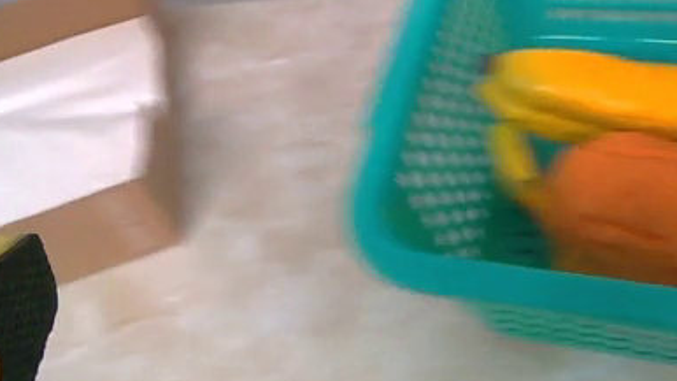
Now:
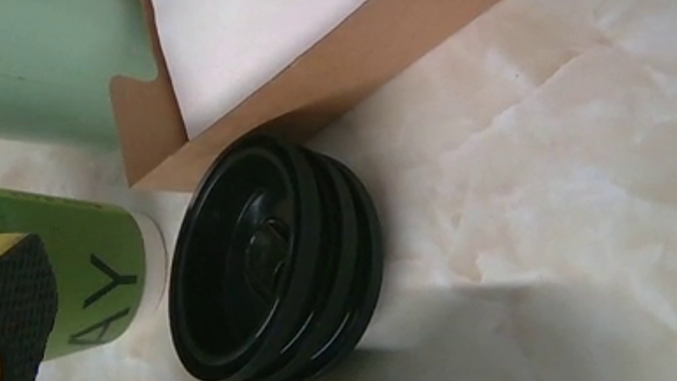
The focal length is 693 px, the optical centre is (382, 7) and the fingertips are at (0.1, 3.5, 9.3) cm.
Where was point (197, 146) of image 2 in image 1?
out of view
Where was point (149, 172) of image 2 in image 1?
out of view
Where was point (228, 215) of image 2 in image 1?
out of view
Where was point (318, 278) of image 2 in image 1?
out of view
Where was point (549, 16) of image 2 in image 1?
[137, 288]
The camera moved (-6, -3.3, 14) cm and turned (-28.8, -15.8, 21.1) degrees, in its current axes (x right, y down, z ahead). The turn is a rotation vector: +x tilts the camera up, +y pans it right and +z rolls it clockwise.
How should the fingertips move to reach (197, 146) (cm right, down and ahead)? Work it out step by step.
In image 1: out of view, so can't triangulate
Estimated depth ≈ 28.2 cm
Right of the camera = (x - centre x) · depth / focal length = (197 - 382) · 28.2 / 693 = -7.5 cm
Down from the camera = (y - centre y) · depth / focal length = (146 - 7) · 28.2 / 693 = 5.7 cm
Offset = (right, down, depth) - fingertips = (-7.5, 5.7, 28.2) - (0.1, 3.5, 9.3) = (-7.6, 2.2, 18.9) cm
Is that point where the fingertips would close? no
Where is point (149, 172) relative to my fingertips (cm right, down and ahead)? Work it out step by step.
In image 1: out of view, so can't triangulate
Estimated depth ≈ 28.8 cm
Right of the camera = (x - centre x) · depth / focal length = (149 - 382) · 28.8 / 693 = -9.7 cm
Down from the camera = (y - centre y) · depth / focal length = (172 - 7) · 28.8 / 693 = 6.9 cm
Offset = (right, down, depth) - fingertips = (-9.7, 6.9, 28.8) - (0.1, 3.5, 9.3) = (-9.8, 3.4, 19.5) cm
Is that point where the fingertips would close? no
